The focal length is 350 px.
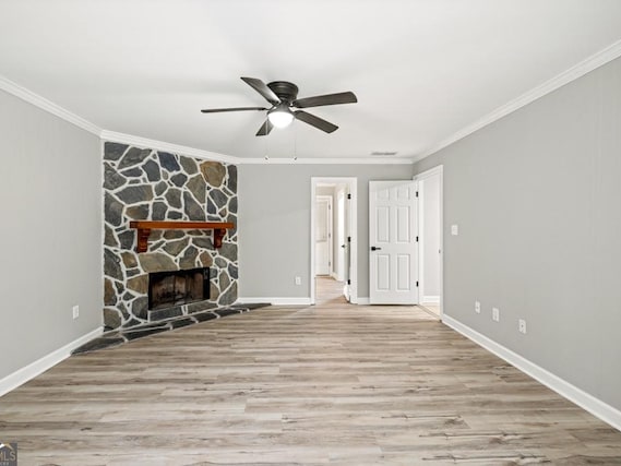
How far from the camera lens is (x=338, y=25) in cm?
201

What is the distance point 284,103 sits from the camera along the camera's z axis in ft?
8.82

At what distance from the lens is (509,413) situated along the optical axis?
243 cm

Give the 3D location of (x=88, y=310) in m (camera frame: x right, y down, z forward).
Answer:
(-2.48, 0.87, 3.81)

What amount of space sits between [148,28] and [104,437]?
244cm

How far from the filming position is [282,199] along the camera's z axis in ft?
18.7

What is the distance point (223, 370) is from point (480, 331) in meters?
2.74

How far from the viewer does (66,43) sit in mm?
2143

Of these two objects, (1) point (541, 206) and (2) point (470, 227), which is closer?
(1) point (541, 206)

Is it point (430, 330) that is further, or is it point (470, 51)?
point (430, 330)

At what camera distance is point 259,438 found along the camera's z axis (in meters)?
2.08

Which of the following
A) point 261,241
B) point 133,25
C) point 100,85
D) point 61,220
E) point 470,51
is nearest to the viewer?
point 133,25

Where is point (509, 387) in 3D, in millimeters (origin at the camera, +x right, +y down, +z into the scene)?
(1556, 1217, 2808)

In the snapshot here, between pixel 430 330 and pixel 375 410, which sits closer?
pixel 375 410

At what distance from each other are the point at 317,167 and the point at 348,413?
4.08 meters

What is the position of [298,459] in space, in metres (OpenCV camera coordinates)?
(-0.07, 1.23, 1.90)

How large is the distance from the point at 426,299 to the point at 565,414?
3.46 meters

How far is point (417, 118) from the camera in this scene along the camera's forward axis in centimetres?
373

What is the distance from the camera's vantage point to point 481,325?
12.6 feet

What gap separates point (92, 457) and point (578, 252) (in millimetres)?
3394

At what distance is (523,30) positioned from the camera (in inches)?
82.5

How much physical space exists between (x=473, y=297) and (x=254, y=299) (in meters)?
3.22

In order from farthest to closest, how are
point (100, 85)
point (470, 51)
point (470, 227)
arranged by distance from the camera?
point (470, 227) → point (100, 85) → point (470, 51)
